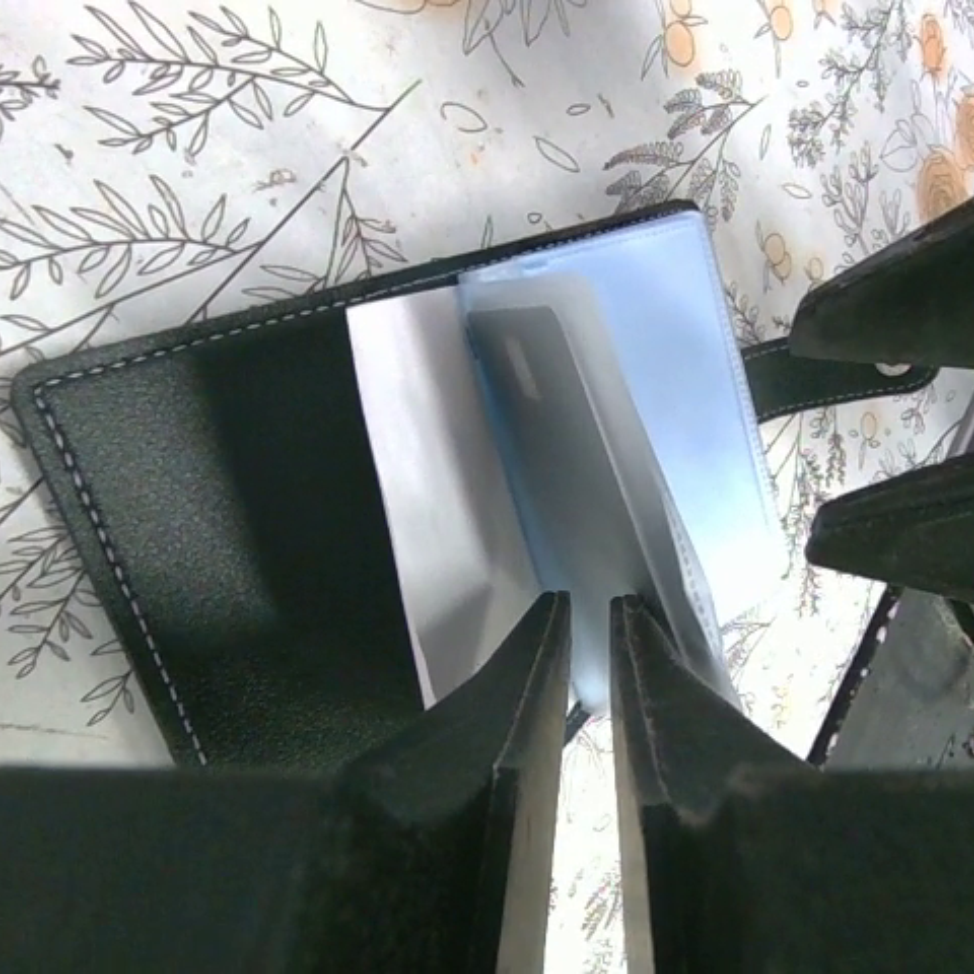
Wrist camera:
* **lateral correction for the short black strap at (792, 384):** Right: 0.055 metres
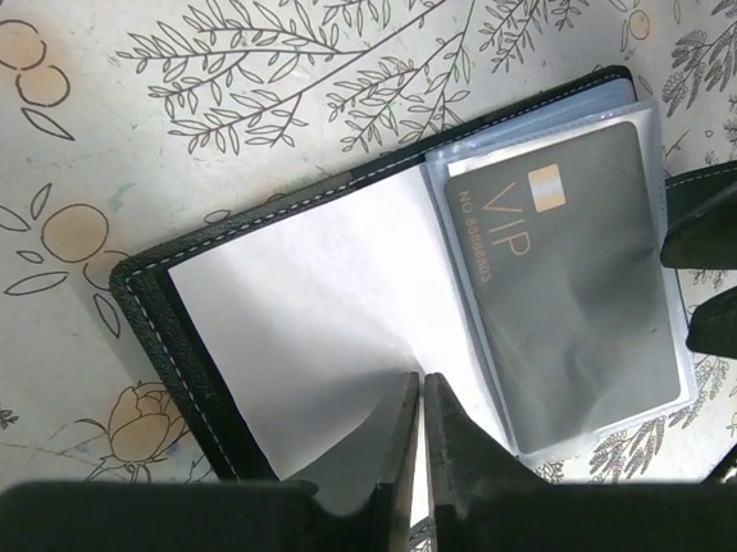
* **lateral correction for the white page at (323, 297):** Left: 0.024 metres
